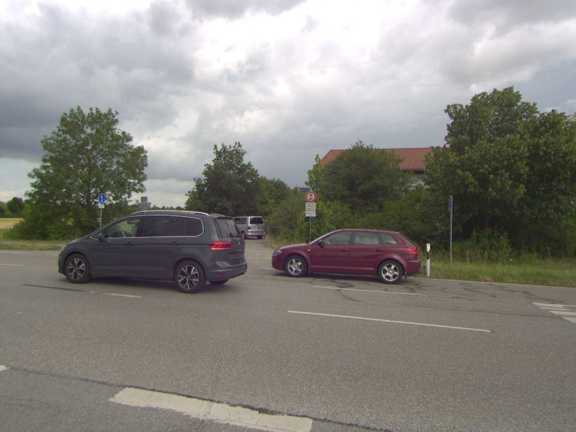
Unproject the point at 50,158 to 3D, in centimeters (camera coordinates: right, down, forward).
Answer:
(-1482, -343, 2442)

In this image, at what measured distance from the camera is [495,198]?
67.4 ft

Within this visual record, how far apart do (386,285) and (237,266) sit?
3.99 meters

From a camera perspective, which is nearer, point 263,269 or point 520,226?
point 263,269

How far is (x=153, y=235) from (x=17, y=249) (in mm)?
11533

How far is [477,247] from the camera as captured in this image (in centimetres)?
2019

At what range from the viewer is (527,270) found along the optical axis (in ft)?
43.3

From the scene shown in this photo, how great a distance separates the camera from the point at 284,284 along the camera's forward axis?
970cm

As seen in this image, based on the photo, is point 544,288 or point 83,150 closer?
point 544,288

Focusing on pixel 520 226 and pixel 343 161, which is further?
pixel 343 161

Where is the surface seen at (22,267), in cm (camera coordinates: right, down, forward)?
(-722, 134, 1062)

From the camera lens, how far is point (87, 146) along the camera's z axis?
24827 mm

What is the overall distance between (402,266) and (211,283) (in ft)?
16.7

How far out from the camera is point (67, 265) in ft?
29.3

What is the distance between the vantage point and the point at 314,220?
2364 centimetres

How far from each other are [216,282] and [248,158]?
33.4 metres

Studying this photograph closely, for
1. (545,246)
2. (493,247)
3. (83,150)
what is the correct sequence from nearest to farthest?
1. (493,247)
2. (545,246)
3. (83,150)

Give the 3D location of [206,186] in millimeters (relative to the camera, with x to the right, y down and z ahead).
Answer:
(-8389, -2922, 41353)

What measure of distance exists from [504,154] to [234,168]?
24445 millimetres

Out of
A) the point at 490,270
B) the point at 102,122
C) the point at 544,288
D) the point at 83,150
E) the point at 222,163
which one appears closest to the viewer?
the point at 544,288

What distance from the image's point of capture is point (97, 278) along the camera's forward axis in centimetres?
927

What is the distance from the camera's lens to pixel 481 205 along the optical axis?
809 inches

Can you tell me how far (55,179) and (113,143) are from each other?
4260 mm
